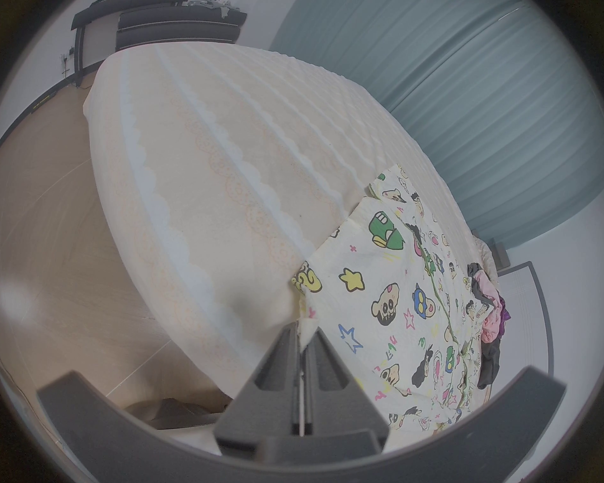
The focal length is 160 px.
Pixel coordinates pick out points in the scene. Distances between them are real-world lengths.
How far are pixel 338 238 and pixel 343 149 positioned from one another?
0.183 m

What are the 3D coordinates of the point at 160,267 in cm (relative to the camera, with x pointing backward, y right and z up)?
(-8.5, -9.0, -1.7)

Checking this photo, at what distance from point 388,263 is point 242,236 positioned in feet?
0.425

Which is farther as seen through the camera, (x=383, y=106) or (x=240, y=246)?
(x=383, y=106)

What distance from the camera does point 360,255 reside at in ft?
0.444

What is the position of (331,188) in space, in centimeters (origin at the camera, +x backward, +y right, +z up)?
(-18.1, 3.3, 6.0)

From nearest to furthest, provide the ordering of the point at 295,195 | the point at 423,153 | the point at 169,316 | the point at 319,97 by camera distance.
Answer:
1. the point at 169,316
2. the point at 295,195
3. the point at 319,97
4. the point at 423,153

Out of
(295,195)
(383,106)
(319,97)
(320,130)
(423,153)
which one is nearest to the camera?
(295,195)

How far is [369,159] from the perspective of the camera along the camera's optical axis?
27.8cm

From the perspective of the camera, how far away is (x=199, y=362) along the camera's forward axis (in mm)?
86

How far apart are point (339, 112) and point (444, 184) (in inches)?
40.65

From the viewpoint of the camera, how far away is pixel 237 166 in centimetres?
12.8

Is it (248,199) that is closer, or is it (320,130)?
(248,199)

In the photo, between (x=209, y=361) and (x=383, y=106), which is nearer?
(x=209, y=361)

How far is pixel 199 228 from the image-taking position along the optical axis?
9.8cm

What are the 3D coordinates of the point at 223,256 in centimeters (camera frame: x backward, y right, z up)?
(-10.0, -5.0, -1.0)

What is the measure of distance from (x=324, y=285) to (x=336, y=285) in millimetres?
10

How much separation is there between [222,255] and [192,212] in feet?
0.121

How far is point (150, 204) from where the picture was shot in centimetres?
8.8

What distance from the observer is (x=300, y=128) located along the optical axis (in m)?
0.205

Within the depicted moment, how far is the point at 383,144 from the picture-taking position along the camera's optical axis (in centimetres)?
38.5

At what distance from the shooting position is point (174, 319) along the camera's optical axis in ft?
0.276

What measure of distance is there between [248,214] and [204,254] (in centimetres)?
4.2
